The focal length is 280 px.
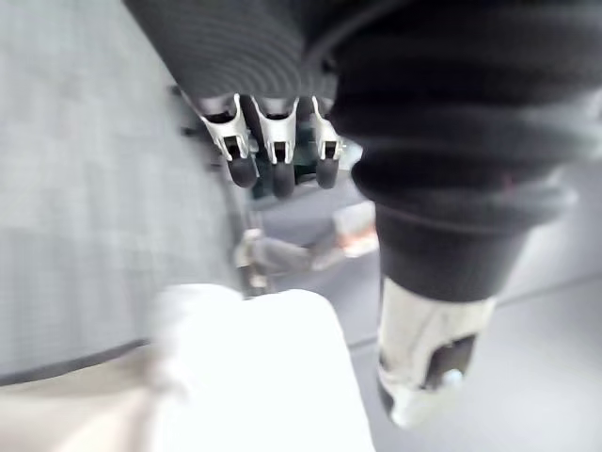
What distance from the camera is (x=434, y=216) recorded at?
0.062 m

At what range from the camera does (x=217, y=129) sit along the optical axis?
123 mm

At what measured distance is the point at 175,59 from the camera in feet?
0.244

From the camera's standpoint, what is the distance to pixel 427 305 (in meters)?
0.081

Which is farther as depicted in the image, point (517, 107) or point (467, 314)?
point (467, 314)

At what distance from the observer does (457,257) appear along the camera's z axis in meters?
0.070

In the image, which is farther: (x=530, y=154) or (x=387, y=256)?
(x=387, y=256)

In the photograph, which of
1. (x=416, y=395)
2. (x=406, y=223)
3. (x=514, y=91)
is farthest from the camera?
(x=416, y=395)

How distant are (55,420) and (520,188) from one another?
19.4cm

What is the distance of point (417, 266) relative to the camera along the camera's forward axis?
0.076m

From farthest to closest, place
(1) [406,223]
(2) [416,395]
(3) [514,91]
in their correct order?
1. (2) [416,395]
2. (1) [406,223]
3. (3) [514,91]

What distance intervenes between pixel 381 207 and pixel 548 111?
36mm

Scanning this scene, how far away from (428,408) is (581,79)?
0.114 m

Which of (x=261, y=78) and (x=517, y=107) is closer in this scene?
(x=517, y=107)

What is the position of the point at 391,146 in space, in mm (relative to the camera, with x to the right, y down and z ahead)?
(18, -19, 61)

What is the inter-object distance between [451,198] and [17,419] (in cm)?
19.1

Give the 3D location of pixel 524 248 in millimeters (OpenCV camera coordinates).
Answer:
(54, 3, 72)

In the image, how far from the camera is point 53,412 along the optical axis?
0.140 meters

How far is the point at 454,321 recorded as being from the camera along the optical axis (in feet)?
0.265

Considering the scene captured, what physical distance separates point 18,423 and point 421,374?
0.170 m

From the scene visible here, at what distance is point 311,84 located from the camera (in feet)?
0.244

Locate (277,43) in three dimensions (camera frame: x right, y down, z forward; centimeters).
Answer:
(-0.7, -4.3, 6.4)

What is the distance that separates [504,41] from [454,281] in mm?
52
